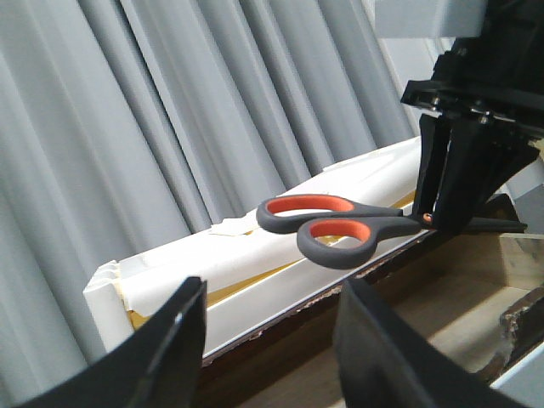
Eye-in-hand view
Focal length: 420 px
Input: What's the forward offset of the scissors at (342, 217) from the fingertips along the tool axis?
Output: 13.3 cm
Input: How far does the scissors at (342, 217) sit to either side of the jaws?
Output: Right 4.5 cm
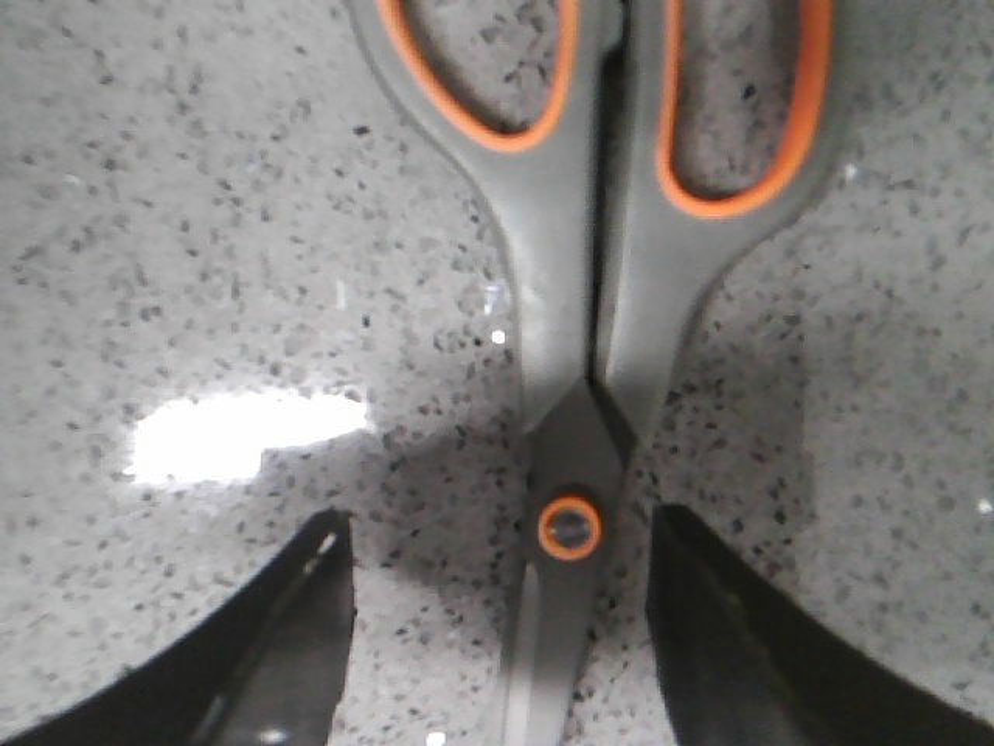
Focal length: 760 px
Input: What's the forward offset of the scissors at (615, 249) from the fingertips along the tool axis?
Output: 1.7 cm
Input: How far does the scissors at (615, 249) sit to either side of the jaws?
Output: Right 1.7 cm
